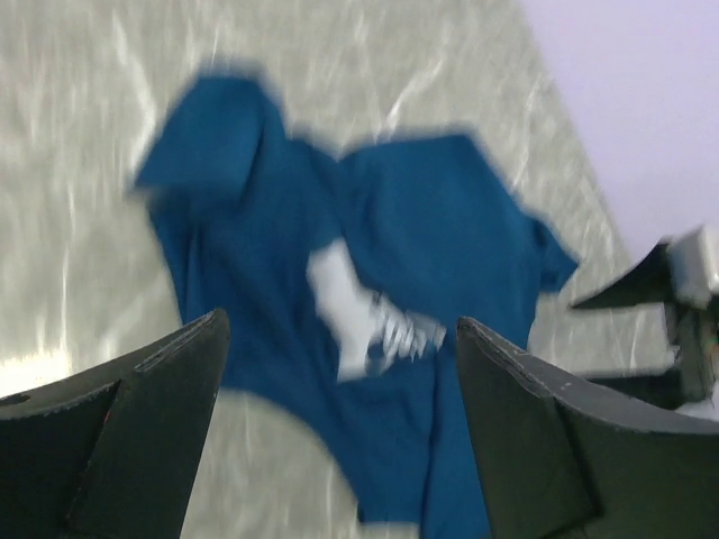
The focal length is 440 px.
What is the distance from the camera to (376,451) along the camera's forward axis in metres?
0.371

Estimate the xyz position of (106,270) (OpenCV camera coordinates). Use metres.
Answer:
(-0.184, -0.002, 0.319)

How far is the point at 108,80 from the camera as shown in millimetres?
359

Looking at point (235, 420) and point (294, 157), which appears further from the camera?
point (294, 157)

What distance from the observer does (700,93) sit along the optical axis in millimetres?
592

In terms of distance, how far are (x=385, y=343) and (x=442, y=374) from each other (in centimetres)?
8.9

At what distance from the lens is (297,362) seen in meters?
0.353

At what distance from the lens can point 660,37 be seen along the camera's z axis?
24.15 inches

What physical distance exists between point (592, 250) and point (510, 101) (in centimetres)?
24.9

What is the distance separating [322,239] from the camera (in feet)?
1.235

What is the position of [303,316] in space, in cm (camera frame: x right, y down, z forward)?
(-4.4, 3.6, 36.1)

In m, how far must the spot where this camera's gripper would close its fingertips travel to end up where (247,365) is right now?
0.213

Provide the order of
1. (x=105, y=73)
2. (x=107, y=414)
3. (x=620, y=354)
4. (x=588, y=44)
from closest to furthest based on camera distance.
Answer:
(x=107, y=414) → (x=105, y=73) → (x=620, y=354) → (x=588, y=44)

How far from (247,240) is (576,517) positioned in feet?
1.033

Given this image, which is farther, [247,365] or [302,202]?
[302,202]

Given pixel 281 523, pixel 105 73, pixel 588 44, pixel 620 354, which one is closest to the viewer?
pixel 281 523

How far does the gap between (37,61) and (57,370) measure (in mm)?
238

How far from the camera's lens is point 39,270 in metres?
0.299

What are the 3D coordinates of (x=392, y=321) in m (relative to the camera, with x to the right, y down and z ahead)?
(0.030, 0.043, 0.383)

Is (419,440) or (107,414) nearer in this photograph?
(107,414)

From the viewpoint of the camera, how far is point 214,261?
33.9 centimetres

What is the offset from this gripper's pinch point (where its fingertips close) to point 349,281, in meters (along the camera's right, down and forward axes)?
(-0.001, -0.010, 0.218)

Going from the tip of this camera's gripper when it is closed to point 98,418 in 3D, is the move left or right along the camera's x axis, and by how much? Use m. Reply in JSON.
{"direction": "left", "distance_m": 0.040}

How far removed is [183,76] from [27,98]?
0.122 metres

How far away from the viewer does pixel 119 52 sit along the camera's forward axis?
0.370 metres

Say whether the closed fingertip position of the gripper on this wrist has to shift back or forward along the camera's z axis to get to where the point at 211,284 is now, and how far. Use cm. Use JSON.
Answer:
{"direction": "forward", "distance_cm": 18.9}

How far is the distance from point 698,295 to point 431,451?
243mm
